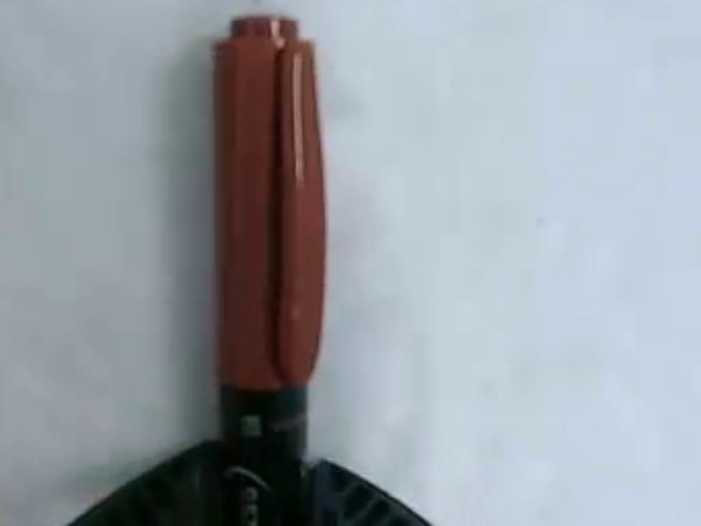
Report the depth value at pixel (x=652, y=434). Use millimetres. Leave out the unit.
133
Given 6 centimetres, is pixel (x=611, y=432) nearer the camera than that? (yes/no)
no
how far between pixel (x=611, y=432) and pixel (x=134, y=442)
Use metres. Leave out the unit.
0.067
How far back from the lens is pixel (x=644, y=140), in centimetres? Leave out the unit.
12.4
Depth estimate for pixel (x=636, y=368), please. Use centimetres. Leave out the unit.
13.1
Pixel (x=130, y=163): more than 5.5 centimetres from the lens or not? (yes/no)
yes
